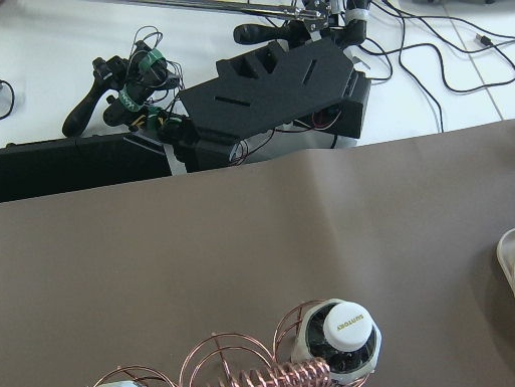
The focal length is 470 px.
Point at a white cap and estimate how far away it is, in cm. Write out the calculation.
Pixel: (348, 322)
Endpoints: (336, 349), (358, 305)
Size in the image = sqrt((358 - 336)^2 + (349 - 305)^2) = 49 px
Actual size: about 3.3 cm
Distance = focal length * actual size / size in the image = 470 * 3.3 / 49 = 31.7 cm
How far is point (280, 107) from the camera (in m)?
0.632
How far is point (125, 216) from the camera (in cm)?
60.3
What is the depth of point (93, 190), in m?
0.622
